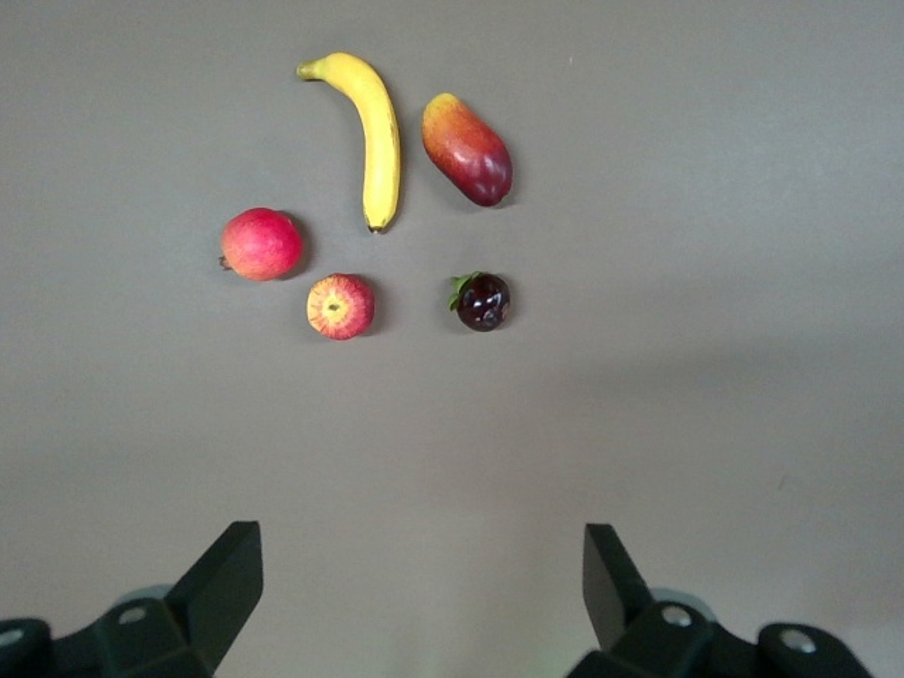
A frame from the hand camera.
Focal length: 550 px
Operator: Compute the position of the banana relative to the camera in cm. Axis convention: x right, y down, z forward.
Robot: (-10.9, -27.5, 55.2)
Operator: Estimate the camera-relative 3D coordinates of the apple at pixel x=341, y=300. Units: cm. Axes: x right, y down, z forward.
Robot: (-11.8, -4.6, 55.9)
